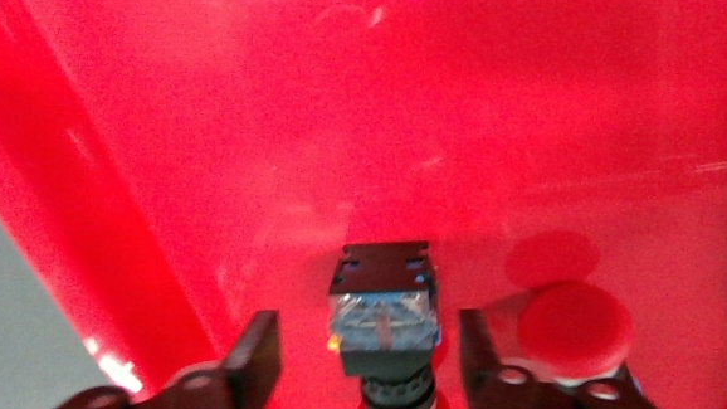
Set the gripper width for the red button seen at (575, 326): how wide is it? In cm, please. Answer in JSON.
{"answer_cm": 3.7}
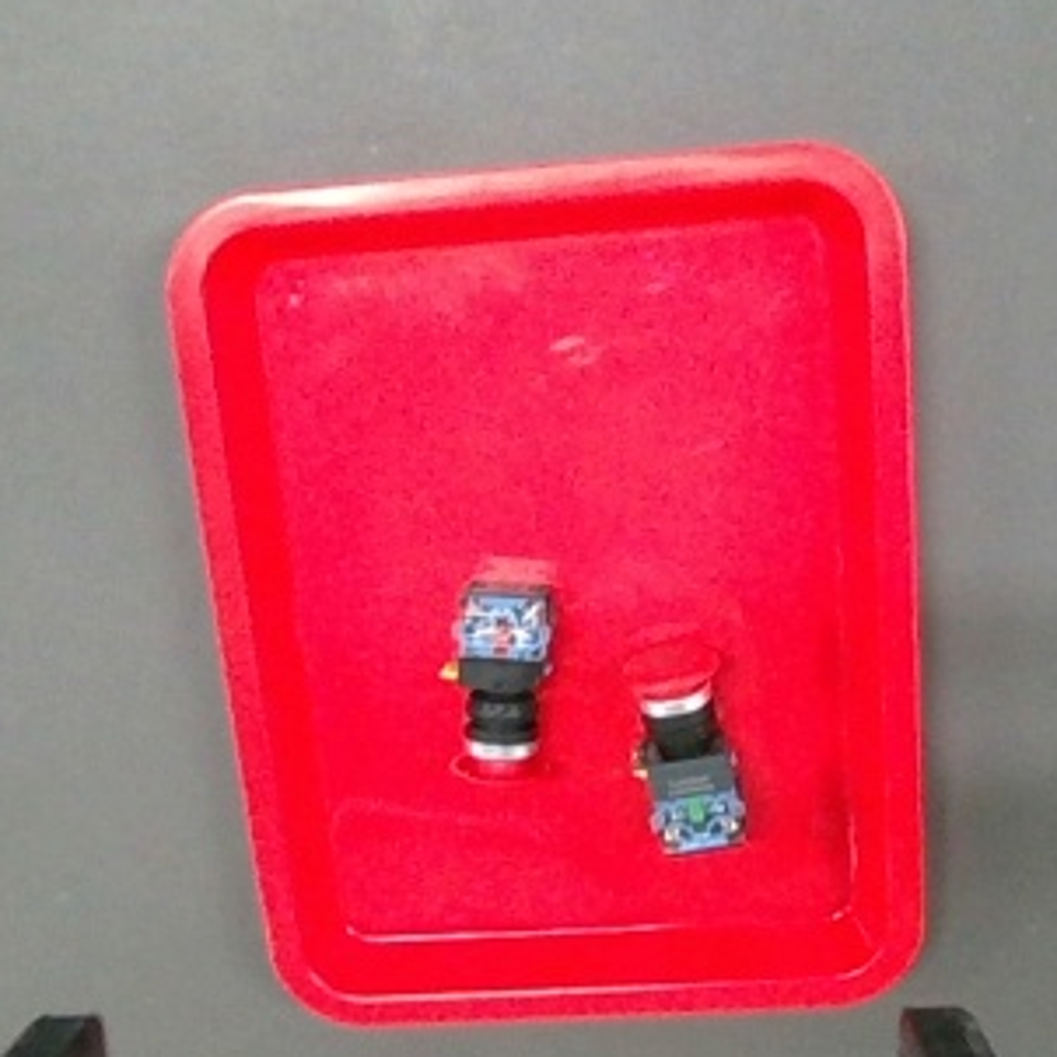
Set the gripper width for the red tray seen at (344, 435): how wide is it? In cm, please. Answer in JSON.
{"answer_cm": 26.9}
